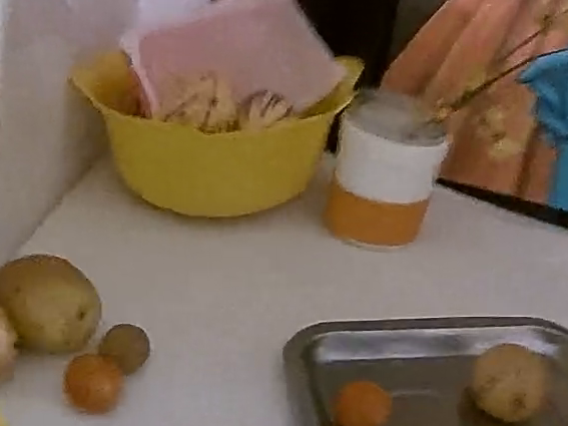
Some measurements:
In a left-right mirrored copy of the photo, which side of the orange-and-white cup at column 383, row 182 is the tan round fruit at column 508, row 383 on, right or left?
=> left
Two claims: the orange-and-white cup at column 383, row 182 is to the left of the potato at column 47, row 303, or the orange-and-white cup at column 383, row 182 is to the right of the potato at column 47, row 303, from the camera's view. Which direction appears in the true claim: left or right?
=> right
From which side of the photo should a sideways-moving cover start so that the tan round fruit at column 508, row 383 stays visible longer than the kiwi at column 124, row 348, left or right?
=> left
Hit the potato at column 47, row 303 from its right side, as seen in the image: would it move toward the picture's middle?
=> no
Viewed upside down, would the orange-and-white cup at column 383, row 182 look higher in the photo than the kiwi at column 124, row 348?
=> no
